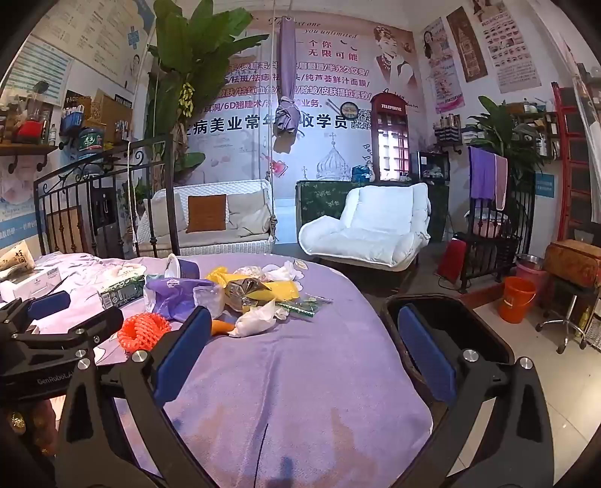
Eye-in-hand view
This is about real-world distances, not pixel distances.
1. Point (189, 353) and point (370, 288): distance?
1.51 m
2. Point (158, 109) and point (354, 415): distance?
2.46 m
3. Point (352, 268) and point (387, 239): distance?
0.45 m
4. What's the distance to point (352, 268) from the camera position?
1.81 m
